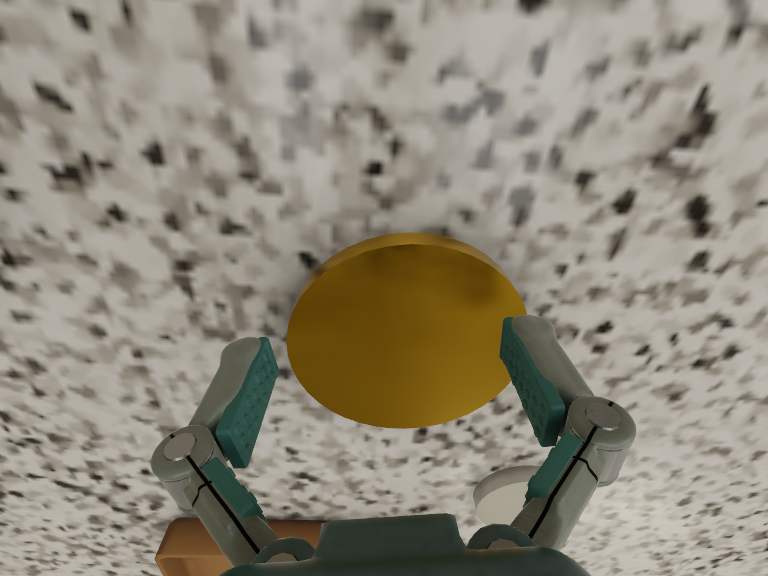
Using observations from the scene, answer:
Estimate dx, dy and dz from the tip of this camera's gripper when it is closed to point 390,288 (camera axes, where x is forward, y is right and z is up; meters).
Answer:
(0.014, 0.001, 0.017)

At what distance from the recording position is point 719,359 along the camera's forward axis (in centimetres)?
16.7

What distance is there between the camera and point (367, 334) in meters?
0.144

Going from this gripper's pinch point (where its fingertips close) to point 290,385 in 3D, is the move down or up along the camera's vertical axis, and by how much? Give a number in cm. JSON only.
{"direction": "down", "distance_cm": 2.6}

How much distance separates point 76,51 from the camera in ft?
0.330

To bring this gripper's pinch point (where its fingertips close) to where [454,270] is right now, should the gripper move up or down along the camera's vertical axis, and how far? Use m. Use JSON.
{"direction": "up", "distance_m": 0.023}

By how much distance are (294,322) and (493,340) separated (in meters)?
0.076

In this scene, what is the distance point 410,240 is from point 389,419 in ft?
0.287

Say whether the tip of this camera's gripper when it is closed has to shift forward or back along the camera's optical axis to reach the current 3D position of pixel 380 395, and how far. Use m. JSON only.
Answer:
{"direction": "forward", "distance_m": 0.043}

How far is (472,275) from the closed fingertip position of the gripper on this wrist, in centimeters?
3.8

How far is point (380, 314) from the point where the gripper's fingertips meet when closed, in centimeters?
2.1

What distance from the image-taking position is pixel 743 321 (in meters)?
0.155

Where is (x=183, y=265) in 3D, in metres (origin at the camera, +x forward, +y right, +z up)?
(0.136, -0.072, 0.008)

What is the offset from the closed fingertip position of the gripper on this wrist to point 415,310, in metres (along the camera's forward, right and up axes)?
(0.019, 0.011, 0.009)

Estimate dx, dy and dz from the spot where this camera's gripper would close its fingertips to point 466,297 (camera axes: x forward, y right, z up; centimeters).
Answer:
(1.6, 2.9, 1.4)

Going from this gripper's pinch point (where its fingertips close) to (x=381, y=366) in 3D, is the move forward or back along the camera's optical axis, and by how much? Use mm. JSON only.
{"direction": "forward", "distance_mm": 34}

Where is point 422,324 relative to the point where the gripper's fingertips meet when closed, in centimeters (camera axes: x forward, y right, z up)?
(2.3, 1.4, 0.4)

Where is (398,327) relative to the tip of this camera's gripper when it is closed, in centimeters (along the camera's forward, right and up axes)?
(2.3, 0.5, 0.3)

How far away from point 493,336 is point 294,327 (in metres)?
0.075

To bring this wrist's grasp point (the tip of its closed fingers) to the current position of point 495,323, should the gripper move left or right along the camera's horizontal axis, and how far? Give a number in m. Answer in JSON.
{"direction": "right", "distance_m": 0.041}
